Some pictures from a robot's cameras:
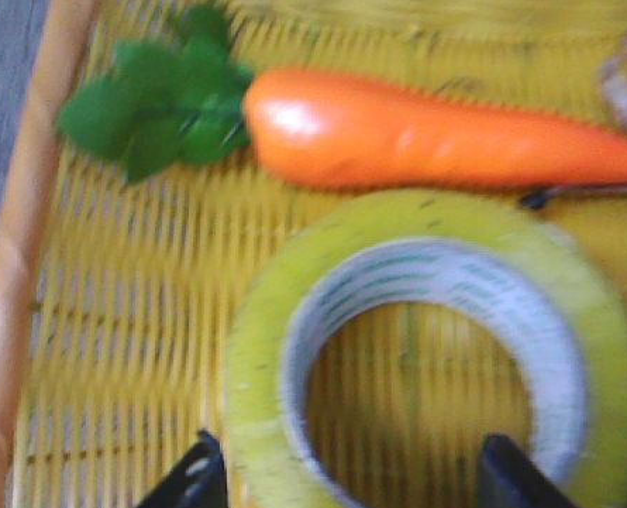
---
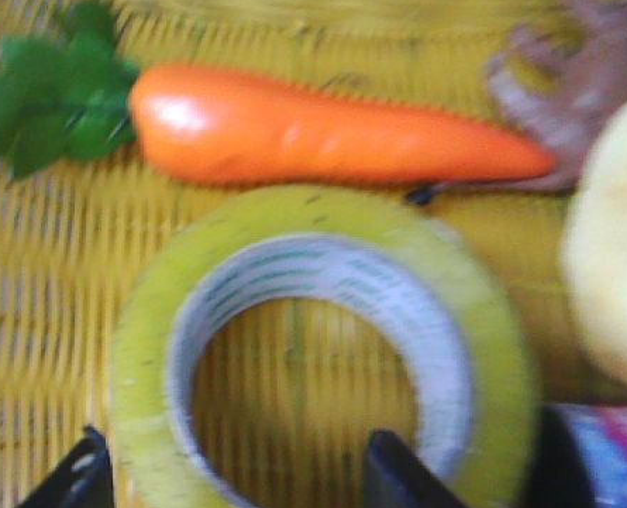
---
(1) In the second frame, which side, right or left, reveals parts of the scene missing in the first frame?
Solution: Right.
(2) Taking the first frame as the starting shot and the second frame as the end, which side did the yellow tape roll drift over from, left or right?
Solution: Right.
